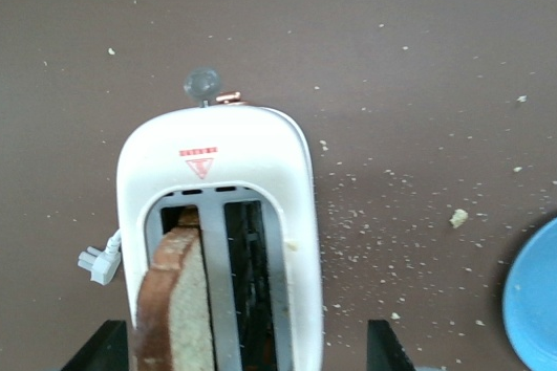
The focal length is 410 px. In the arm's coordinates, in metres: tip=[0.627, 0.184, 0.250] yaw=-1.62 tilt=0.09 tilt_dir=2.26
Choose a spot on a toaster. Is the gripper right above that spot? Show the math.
Toaster: at (230, 159)
Going straight down, the gripper lands at: (268, 249)
Gap right in the image ≈ -0.022 m
Gap up in the image ≈ 0.059 m
Image right, in the arm's axes = (cos(yaw), sin(yaw)) = (cos(-1.62), sin(-1.62)) = (-0.049, -0.999)
Image up, in the arm's axes = (-sin(yaw), cos(yaw)) = (0.999, -0.049)
Move = gap right * image right + gap up * image up = -0.022 * (-0.049, -0.999) + 0.059 * (0.999, -0.049) = (0.060, 0.019) m
Target = tip + move = (0.627, 0.184) + (0.060, 0.019) = (0.687, 0.203) m
Distance to move = sqrt(0.060^2 + 0.019^2) = 0.063 m
Lined up (within 0.02 m)? 0.063 >= 0.02, so no
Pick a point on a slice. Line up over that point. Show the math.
Slice: at (173, 337)
Going straight down, the gripper lands at: (268, 249)
Gap right in the image ≈ -0.043 m
Gap up in the image ≈ -0.024 m
Image right, in the arm's axes = (cos(yaw), sin(yaw)) = (cos(-1.62), sin(-1.62)) = (-0.049, -0.999)
Image up, in the arm's axes = (-sin(yaw), cos(yaw)) = (0.999, -0.049)
Move = gap right * image right + gap up * image up = -0.043 * (-0.049, -0.999) + (-0.024) * (0.999, -0.049) = (-0.022, 0.044) m
Target = tip + move = (0.627, 0.184) + (-0.022, 0.044) = (0.605, 0.228) m
Distance to move = sqrt((-0.022)^2 + 0.044^2) = 0.049 m
Lined up to begin with (within 0.02 m)? 0.049 >= 0.02, so no
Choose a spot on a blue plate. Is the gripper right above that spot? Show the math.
Blue plate: at (556, 283)
Going straight down, the gripper lands at: (268, 249)
Gap right in the image ≈ 0.279 m
Gap up in the image ≈ -0.088 m
Image right, in the arm's axes = (cos(yaw), sin(yaw)) = (cos(-1.62), sin(-1.62)) = (-0.049, -0.999)
Image up, in the arm's axes = (-sin(yaw), cos(yaw)) = (0.999, -0.049)
Move = gap right * image right + gap up * image up = 0.279 * (-0.049, -0.999) + (-0.088) * (0.999, -0.049) = (-0.102, -0.274) m
Target = tip + move = (0.627, 0.184) + (-0.102, -0.274) = (0.525, -0.090) m
Distance to move = sqrt((-0.102)^2 + (-0.274)^2) = 0.292 m
Lined up (within 0.02 m)? 0.292 >= 0.02, so no
